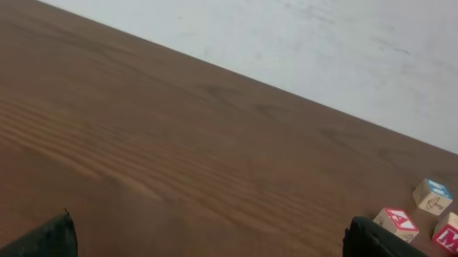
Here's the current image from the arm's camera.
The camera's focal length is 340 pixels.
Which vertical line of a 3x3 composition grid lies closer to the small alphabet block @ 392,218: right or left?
right
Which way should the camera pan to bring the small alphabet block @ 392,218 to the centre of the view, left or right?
right
